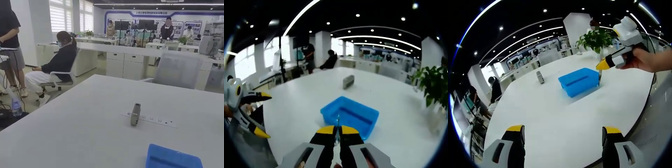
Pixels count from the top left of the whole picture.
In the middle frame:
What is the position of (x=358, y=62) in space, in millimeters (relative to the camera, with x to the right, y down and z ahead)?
(783, -973, 2509)

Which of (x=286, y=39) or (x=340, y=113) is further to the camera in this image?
(x=286, y=39)

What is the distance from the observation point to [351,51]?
17.298 feet

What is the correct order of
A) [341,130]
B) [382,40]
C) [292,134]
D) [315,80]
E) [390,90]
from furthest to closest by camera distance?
[382,40] → [315,80] → [390,90] → [292,134] → [341,130]

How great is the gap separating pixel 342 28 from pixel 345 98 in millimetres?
4108

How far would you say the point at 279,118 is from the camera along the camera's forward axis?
235 millimetres

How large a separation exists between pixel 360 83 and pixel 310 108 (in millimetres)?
417

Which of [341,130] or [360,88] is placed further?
[360,88]

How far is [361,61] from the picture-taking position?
244.6cm

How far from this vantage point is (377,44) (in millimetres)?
4053

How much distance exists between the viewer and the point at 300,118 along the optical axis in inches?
10.23

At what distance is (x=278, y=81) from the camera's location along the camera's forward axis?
152.8 cm

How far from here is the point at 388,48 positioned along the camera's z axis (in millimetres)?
3705

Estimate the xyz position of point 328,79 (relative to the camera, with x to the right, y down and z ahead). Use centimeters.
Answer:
(-7.7, -8.5, 65.8)

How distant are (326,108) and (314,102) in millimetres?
131

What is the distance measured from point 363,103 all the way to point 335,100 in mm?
151

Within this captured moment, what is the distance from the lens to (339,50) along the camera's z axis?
5.104 meters
